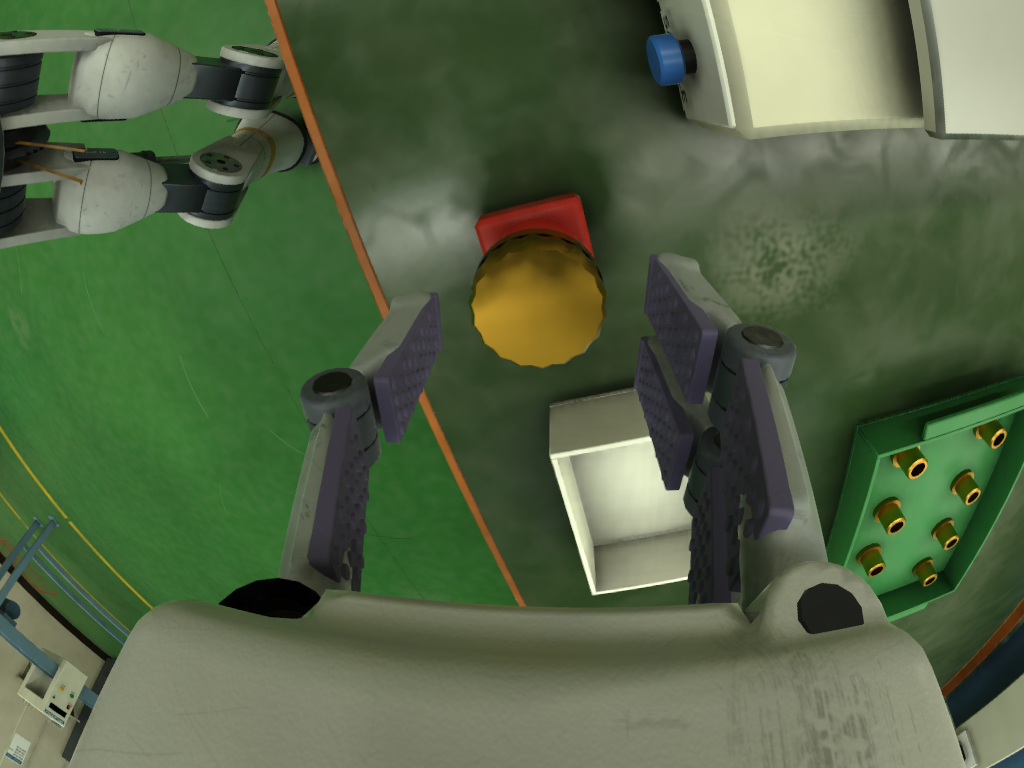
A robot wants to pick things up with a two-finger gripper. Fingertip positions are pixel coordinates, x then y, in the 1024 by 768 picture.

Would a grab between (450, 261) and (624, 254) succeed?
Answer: Yes

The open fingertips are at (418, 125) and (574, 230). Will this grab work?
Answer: No

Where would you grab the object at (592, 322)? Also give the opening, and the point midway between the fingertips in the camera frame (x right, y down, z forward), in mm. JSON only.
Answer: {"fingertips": [[450, 273], [626, 280]], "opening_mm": 66, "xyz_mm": [10, -40, 178]}

